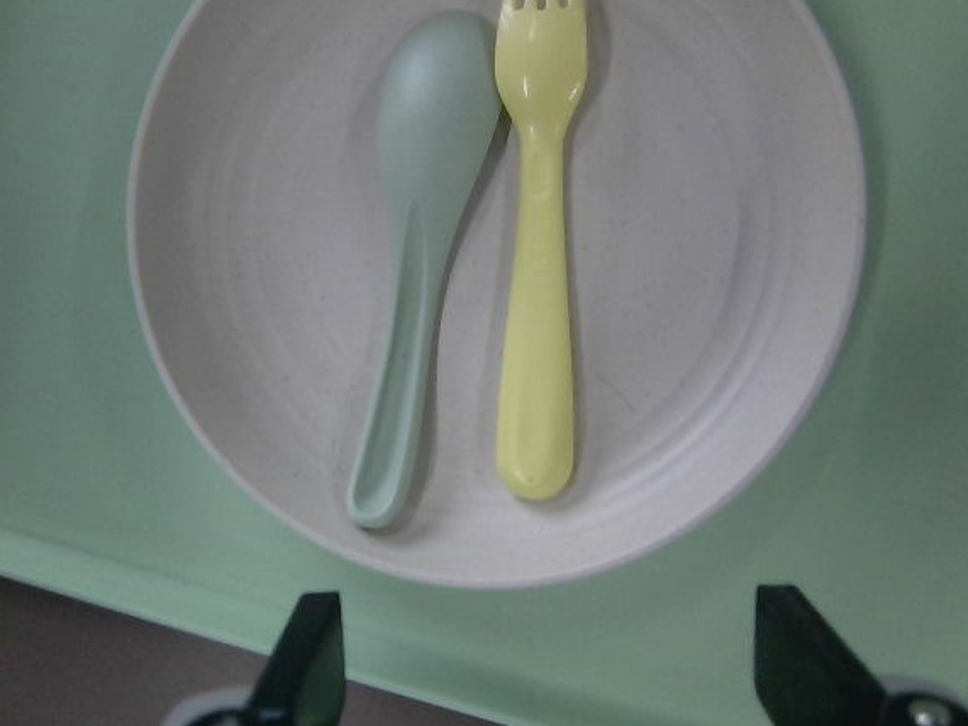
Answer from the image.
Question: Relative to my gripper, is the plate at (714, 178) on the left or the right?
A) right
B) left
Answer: A

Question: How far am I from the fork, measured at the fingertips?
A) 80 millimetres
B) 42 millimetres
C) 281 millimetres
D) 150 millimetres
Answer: D

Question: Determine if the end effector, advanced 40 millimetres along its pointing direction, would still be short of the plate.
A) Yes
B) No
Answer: A

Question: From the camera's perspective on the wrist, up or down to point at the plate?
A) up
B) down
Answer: A

